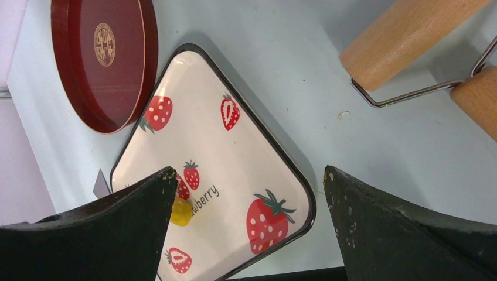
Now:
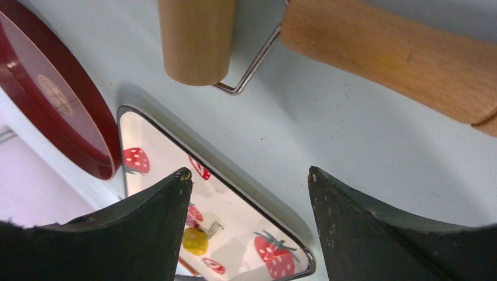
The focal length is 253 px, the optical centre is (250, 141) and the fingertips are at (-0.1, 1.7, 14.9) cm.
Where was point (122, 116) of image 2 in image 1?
[177, 55]
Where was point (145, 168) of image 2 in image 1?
[161, 123]
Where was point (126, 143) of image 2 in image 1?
[160, 89]
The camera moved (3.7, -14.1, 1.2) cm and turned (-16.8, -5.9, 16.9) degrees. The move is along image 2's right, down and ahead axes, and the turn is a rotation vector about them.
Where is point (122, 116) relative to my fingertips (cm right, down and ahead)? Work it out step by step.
In image 1: (177, 55)
Lens distortion: small
Corrected for the turn = (177, 55) rotated by (16.8, 5.9, -16.9) degrees = (160, -8)
Shift in y = -8 − 116 = -124 px
Pixels from centre = -8 − 141 = -149 px
Depth = (focal length × move down − pixels from centre × move ahead) ÷ shift = (253 × (-14.1) − (-149) × 1.2) ÷ (-124) = (-3567.3 − (-178.8)) ÷ (-124) = -3388.5 ÷ (-124) = 27.3 cm
Right of the camera ≈ -14.0 cm
Down from the camera ≈ -2.8 cm
Offset = (right, down, depth) − fingertips = (-14.0, -2.8, 27.3) − (-0.1, 1.7, 14.9) = (-13.9, -4.5, 12.4) cm
If I closed now, would that point be between the fingertips? no
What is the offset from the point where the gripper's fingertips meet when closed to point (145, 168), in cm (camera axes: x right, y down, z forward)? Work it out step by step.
In image 1: (161, 123)
Lens distortion: small
Corrected for the turn = (161, 123) rotated by (16.8, 5.9, -16.9) degrees = (173, 72)
Shift in y = 72 − 168 = -96 px
Pixels from centre = 72 − 141 = -69 px
Depth = (focal length × move down − pixels from centre × move ahead) ÷ shift = (253 × (-14.1) − (-69) × 1.2) ÷ (-96) = (-3567.3 − (-82.8)) ÷ (-96) = -3484.5 ÷ (-96) = 36.3 cm
Right of the camera ≈ -15.3 cm
Down from the camera ≈ 3.8 cm
Offset = (right, down, depth) − fingertips = (-15.3, 3.8, 36.3) − (-0.1, 1.7, 14.9) = (-15.2, 2.1, 21.4) cm
If I closed now, would that point be between the fingertips? no
